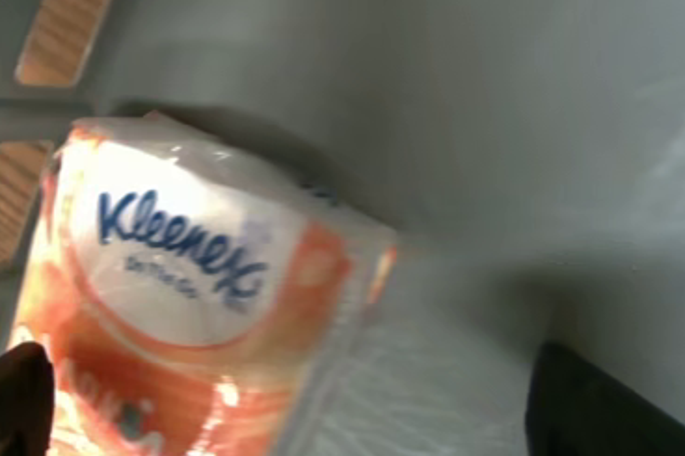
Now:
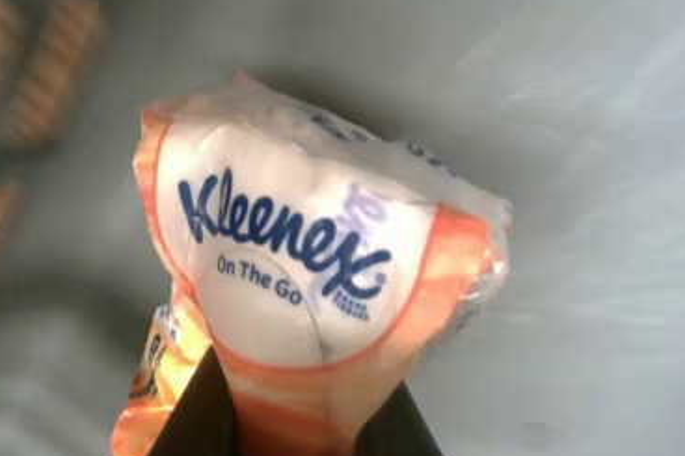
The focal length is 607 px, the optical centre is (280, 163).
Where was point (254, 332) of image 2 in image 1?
moved
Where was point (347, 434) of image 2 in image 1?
on the gripper
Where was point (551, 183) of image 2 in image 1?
[583, 287]
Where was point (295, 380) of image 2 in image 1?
moved
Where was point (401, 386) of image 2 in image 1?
on the gripper
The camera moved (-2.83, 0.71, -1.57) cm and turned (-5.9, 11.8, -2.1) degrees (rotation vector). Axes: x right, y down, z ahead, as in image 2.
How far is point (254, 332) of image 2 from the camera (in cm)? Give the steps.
Match in image 1: it moved, so can't triangulate
Depth by eye ≈ 7.0 cm
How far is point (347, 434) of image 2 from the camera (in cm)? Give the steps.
Match in image 1: it moves with the camera, so can't triangulate
Depth by eye ≈ 6.6 cm
